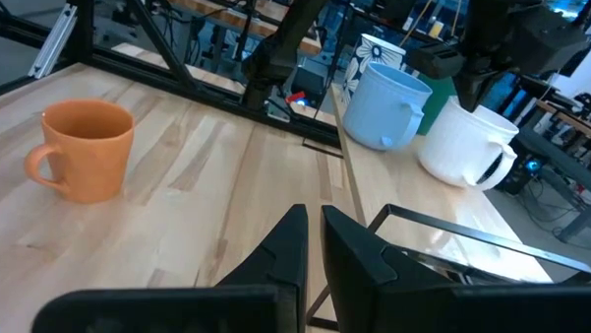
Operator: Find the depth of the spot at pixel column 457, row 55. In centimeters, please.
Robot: 32.5
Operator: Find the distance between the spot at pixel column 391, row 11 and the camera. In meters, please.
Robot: 3.496
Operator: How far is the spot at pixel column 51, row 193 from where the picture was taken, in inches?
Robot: 14.2
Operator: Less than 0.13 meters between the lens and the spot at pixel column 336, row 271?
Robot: Yes
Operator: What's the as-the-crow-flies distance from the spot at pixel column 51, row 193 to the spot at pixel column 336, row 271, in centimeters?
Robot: 40.1
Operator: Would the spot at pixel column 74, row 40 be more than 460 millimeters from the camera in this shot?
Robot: Yes
